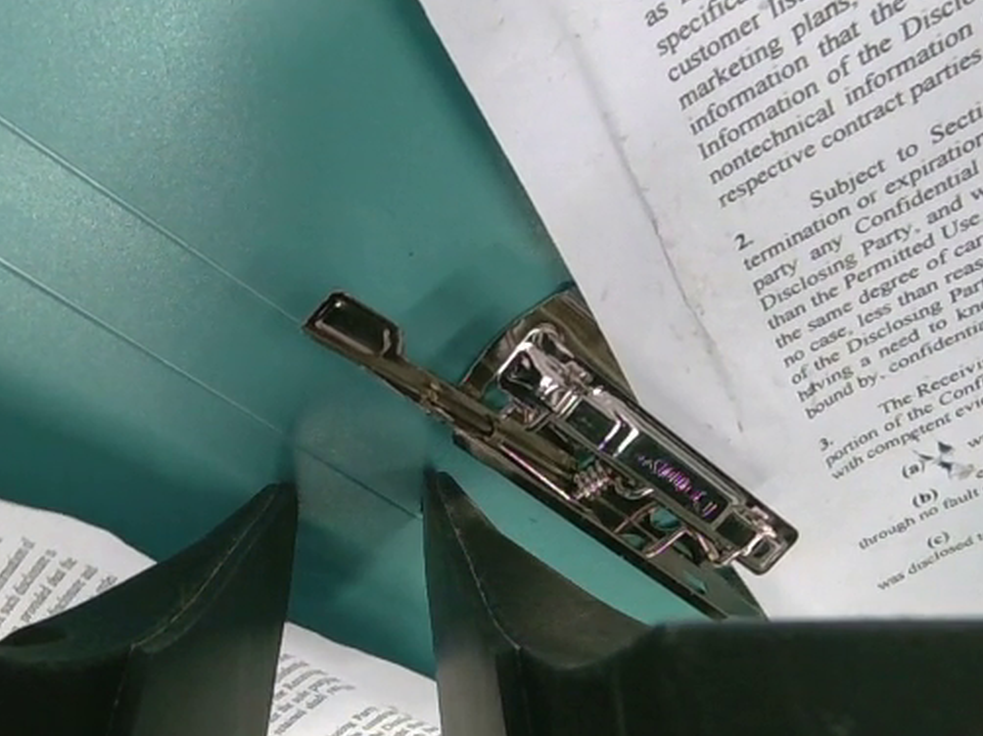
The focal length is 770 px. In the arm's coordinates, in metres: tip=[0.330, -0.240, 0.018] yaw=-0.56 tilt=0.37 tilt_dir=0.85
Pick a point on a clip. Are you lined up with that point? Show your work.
Clip: at (547, 410)
Where the gripper would land: (348, 482)
Error right in the picture ≈ 0.034 m
Error up in the picture ≈ 0.020 m
Picture right, in the arm's axes = (cos(yaw), sin(yaw)) = (cos(-0.56), sin(-0.56)) = (0.847, -0.531)
Picture up, in the arm's axes = (-sin(yaw), cos(yaw)) = (0.531, 0.847)
Move = error right × picture right + error up × picture up = 0.034 × (0.847, -0.531) + 0.020 × (0.531, 0.847) = (0.039, -0.001) m
New position = tip + move = (0.330, -0.240) + (0.039, -0.001) = (0.369, -0.241) m
Length of the move = √(0.039² + (-0.001)²) = 0.039 m
Lined up (within 0.02 m)? 0.039 ≥ 0.02, so no
